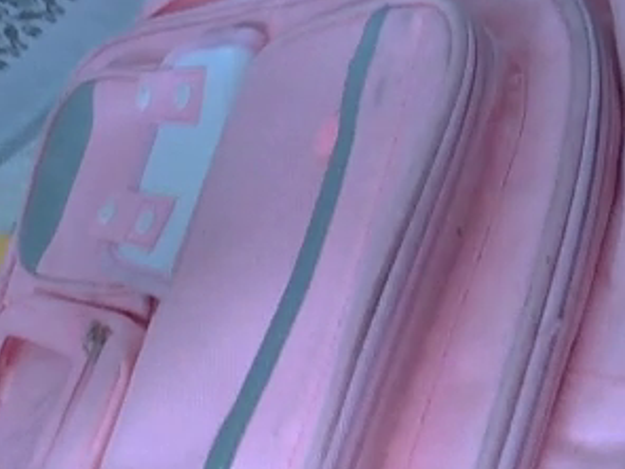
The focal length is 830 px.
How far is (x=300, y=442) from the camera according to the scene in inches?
8.50

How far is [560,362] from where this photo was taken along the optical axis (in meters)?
0.202

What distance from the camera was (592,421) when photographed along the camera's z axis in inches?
7.59

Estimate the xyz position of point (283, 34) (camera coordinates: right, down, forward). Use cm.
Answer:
(-1.1, -7.7, 33.4)

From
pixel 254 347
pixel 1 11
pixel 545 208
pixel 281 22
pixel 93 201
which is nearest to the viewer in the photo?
pixel 545 208

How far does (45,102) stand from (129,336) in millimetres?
439

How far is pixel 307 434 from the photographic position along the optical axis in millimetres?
215

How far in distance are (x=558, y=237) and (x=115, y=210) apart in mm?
239

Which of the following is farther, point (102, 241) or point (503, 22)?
point (102, 241)

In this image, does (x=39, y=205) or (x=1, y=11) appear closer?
(x=39, y=205)

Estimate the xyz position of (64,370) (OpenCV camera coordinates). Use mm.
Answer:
(-115, 63, 383)

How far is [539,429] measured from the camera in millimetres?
197

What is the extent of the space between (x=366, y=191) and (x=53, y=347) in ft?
0.706

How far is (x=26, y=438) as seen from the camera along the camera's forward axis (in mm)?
386

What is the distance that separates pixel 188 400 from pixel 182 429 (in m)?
0.011

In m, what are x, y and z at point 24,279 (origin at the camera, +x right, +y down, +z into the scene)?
(-0.151, 0.025, 0.441)

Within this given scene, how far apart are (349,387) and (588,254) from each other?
6.9 cm

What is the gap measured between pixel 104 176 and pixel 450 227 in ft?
0.775

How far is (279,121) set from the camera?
1.012 ft

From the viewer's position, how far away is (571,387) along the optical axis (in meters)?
0.200

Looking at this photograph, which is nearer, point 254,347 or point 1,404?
point 254,347

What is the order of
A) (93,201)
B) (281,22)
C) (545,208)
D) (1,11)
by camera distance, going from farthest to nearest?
1. (1,11)
2. (93,201)
3. (281,22)
4. (545,208)

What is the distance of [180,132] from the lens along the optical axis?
369 mm
